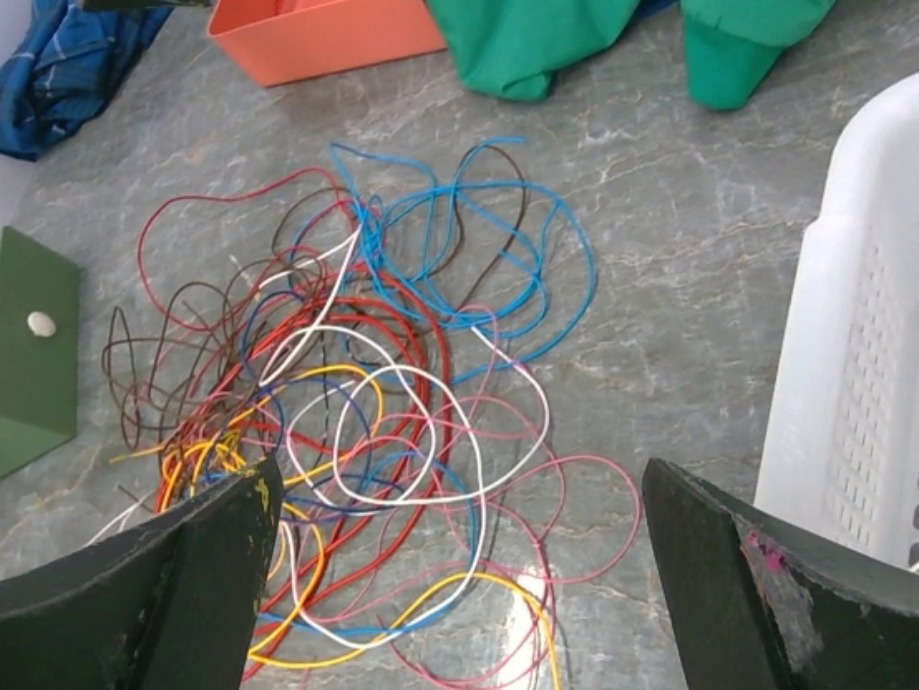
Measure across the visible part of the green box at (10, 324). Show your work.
Real size ≈ 20.0 cm
Opposite edges: (10, 228), (10, 471)
Size in the image = 471 - 228 = 243 px
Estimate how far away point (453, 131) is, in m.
0.445
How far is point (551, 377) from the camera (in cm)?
34.9
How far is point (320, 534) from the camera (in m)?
0.372
